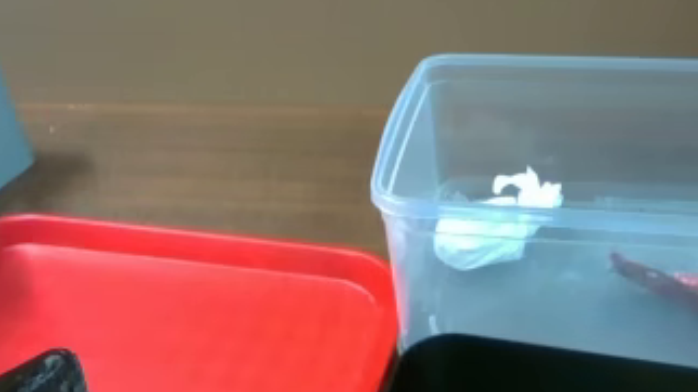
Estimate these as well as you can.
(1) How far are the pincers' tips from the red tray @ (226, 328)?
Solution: Something like 30.8 cm.
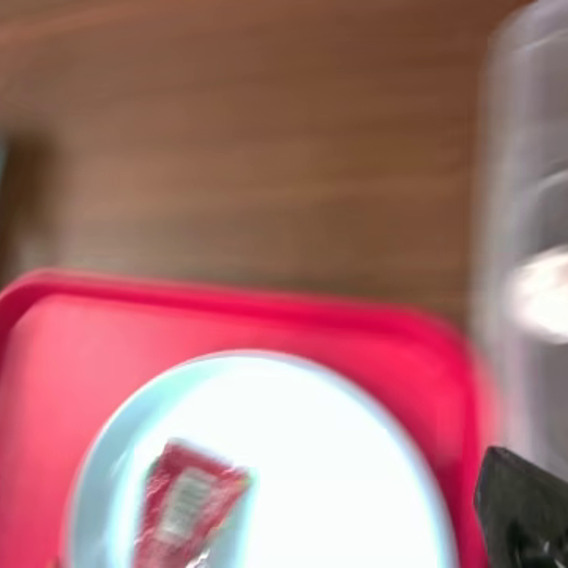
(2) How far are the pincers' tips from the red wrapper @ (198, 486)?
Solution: Something like 16.9 cm.
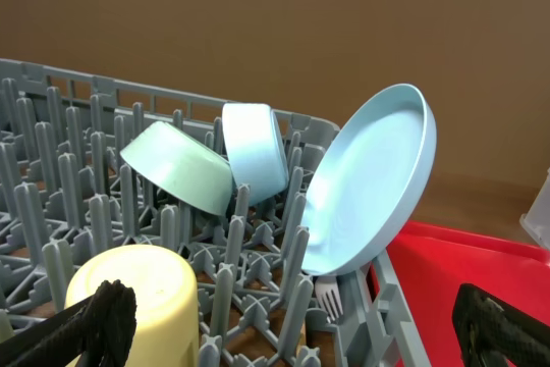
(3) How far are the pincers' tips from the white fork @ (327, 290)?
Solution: Something like 20.3 cm.
